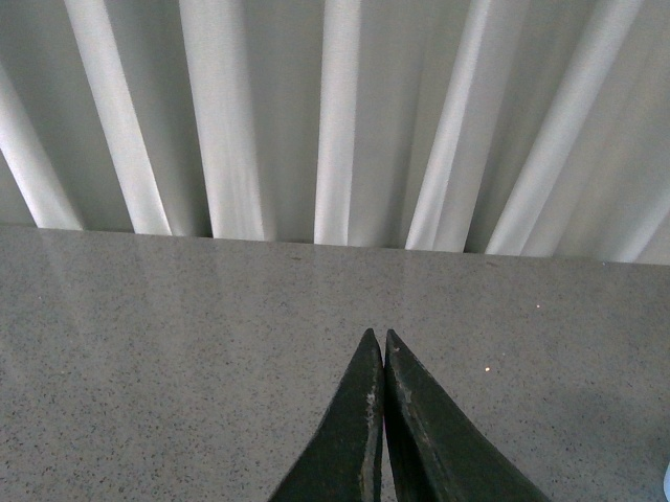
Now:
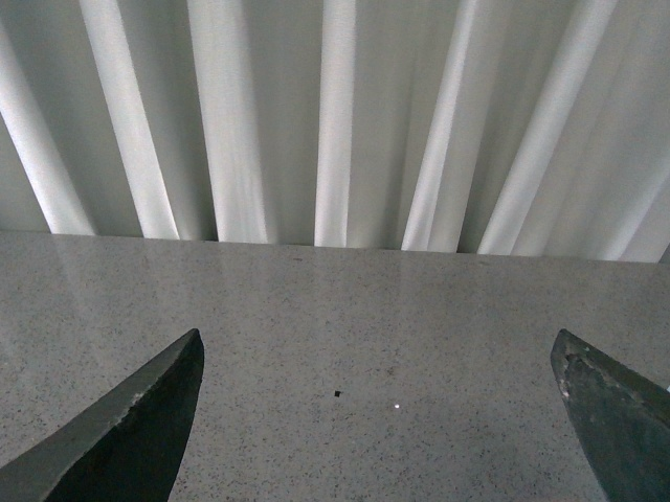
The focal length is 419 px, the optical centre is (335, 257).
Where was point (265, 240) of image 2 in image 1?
[262, 236]
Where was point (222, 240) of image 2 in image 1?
[216, 236]
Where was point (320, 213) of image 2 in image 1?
[320, 210]
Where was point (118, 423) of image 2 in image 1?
on the gripper
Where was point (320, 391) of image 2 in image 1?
[318, 408]
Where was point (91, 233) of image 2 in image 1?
[78, 228]
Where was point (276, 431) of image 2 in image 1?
[271, 453]
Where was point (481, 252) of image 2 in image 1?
[489, 252]
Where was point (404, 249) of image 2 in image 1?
[408, 248]
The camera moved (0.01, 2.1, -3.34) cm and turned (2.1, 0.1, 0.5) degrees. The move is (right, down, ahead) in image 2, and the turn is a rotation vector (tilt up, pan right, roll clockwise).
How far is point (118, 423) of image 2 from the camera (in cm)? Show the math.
Same point in image 1: it moves with the camera, so can't triangulate
Depth ~ 6.7 cm
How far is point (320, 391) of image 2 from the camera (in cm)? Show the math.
Same point in image 1: (318, 408)
Lens distortion: small
With the camera's turn undone = (318, 408) rotated by (-2.1, -0.1, -0.5) degrees = (318, 426)
Parallax in y = 426 - 391 = 35 px
Pixels from centre = 426 - 257 = 169 px
Depth = (focal length * move down - pixels from centre * move ahead) / parallax = (419 * 2.1 - 169 * (-3.34)) / 35 = (879.9 - (-564.46)) / 35 = 1444.36 / 35 = 41.3 cm
